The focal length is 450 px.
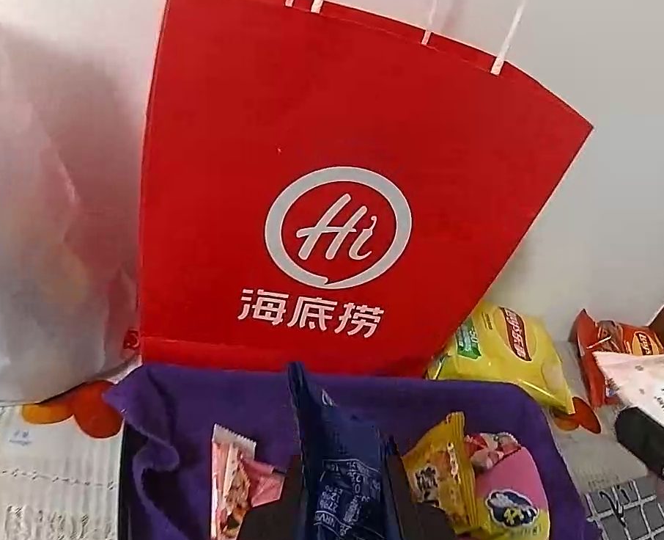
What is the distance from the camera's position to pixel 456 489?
236mm

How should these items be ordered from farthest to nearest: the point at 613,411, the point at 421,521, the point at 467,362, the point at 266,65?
the point at 613,411 → the point at 467,362 → the point at 266,65 → the point at 421,521

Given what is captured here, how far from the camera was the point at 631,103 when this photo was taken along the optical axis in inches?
13.57

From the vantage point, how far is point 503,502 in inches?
9.67

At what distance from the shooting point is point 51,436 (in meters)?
0.25

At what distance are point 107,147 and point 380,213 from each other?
20.7cm

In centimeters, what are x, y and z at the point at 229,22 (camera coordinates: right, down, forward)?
(-4.5, -11.2, 17.6)

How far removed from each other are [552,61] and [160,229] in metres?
0.33

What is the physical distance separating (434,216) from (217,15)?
0.533ft

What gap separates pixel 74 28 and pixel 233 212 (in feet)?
0.61

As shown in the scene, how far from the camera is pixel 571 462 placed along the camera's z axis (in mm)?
369

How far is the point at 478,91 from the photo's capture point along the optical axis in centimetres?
20.9

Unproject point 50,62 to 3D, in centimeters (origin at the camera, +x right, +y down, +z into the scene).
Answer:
(-19.4, -15.5, 24.7)

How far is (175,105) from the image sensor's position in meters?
0.20

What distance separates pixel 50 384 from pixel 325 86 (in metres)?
0.26

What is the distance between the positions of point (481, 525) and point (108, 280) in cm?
30.1

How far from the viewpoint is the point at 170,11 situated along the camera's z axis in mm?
166

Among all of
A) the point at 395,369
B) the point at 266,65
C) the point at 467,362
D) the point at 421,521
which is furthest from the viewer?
the point at 467,362

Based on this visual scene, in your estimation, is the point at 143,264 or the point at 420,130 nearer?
the point at 420,130

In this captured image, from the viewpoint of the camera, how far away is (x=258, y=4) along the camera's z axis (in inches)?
6.80

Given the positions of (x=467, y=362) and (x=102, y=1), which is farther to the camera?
(x=467, y=362)

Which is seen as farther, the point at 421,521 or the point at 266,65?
the point at 266,65

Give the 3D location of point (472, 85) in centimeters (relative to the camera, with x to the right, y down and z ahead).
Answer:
(6.9, -9.6, 20.7)
